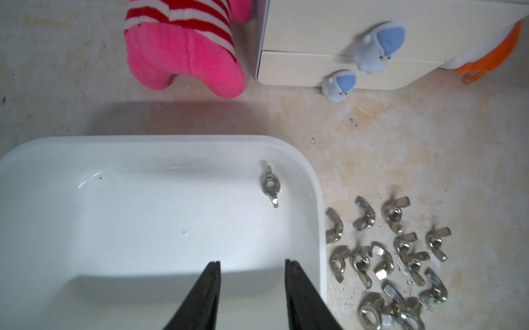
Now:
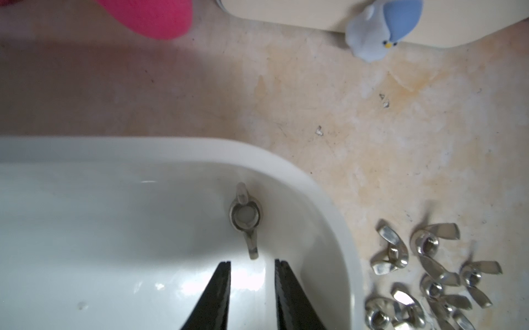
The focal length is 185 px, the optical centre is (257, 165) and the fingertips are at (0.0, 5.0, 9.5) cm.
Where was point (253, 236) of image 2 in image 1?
[275, 197]
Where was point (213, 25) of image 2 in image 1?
[253, 89]
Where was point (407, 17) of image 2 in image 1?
[348, 82]
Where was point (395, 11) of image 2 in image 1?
[342, 79]
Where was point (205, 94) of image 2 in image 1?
[248, 122]
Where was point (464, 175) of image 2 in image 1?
[418, 168]
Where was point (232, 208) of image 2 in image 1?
[263, 181]
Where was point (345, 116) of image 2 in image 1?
[328, 132]
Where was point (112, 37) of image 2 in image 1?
[205, 98]
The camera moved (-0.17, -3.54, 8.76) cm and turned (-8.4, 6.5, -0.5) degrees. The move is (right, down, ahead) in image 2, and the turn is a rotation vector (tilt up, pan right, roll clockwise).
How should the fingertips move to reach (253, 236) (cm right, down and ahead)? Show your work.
In image 1: (275, 197)
Lens distortion: small
Without the rotation = (275, 197) rotated by (8.4, -6.5, 0.5) degrees = (254, 170)
Disparity in y = 170 − 236 = -66 px
Pixels from centre = 170 − 165 = 5 px
Depth = (focal length × move down − pixels from centre × move ahead) / disparity = (185 × (-3.54) − 5 × 8.76) / (-66) = (-654.9 − 43.8) / (-66) = -698.7 / (-66) = 10.6 cm
Right of the camera ≈ -0.2 cm
Down from the camera ≈ 3.8 cm
From the fingertips = (right, down, depth) − fingertips = (-0.2, 3.8, 10.6) − (0.0, 5.0, 9.5) = (-0.2, -1.2, 1.1) cm
Between the fingers? no
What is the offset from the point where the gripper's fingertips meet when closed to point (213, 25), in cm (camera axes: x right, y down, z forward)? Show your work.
In image 1: (253, 89)
Lens distortion: small
Without the rotation = (253, 89) rotated by (8.4, -6.5, 0.5) degrees = (232, 54)
Disparity in y = 54 − 25 = 29 px
Pixels from centre = 54 − 165 = -111 px
Depth = (focal length × move down − pixels from centre × move ahead) / disparity = (185 × (-3.54) − (-111) × 8.76) / 29 = (-654.9 − (-972.36)) / 29 = 317.46 / 29 = 10.9 cm
Right of the camera ≈ -2.6 cm
Down from the camera ≈ -7.7 cm
From the fingertips = (right, down, depth) − fingertips = (-2.6, -7.7, 10.9) − (0.0, 5.0, 9.5) = (-2.6, -12.7, 1.4) cm
Between the fingers? no
